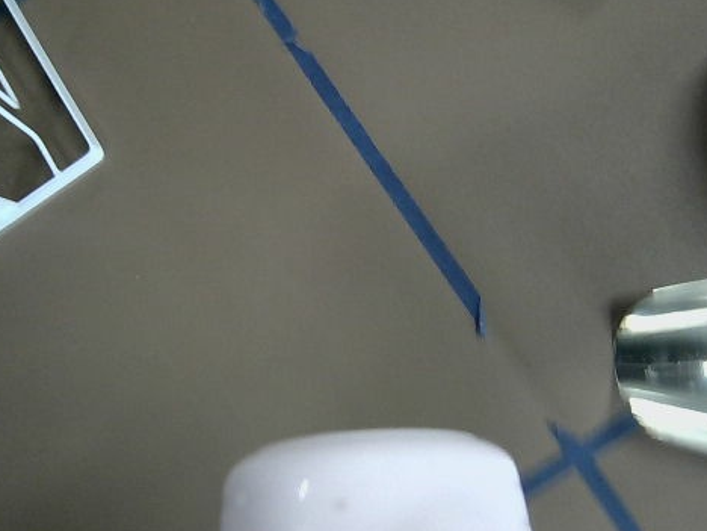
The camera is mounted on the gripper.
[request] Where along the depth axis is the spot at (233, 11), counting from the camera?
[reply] Around 40.1 centimeters.
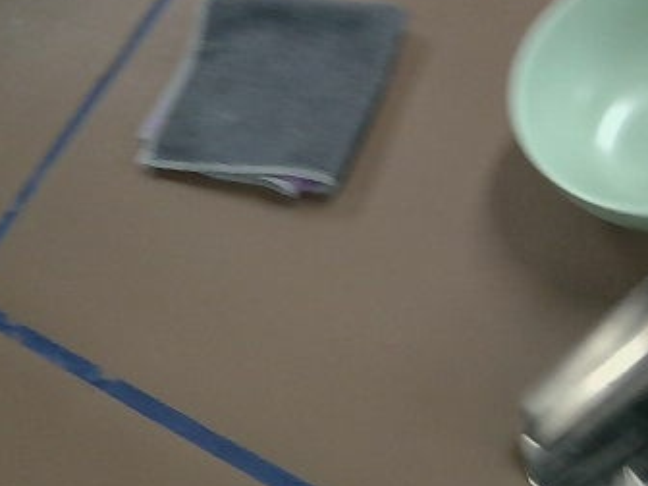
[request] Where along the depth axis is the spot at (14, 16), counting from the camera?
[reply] Around 63.2 centimeters.
